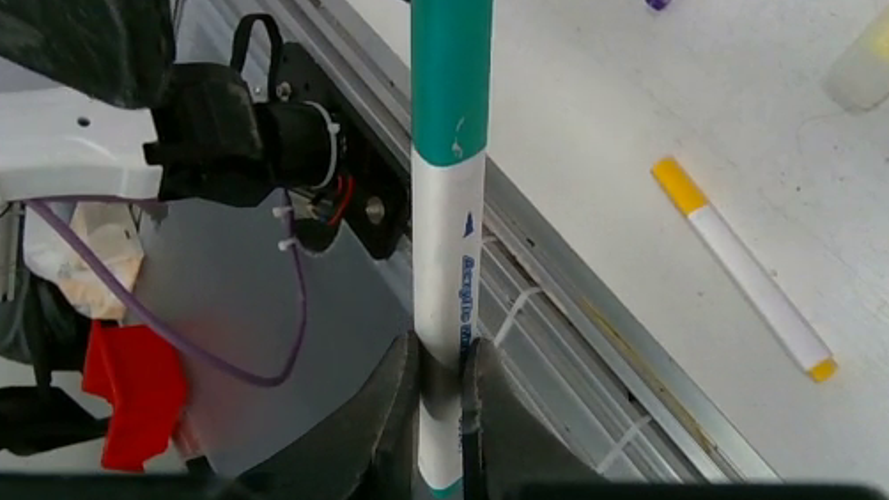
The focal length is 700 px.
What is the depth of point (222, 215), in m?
0.71
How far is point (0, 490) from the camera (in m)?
0.03
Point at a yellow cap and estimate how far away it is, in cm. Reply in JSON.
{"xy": [672, 176], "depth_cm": 33.1}
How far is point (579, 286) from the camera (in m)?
0.40
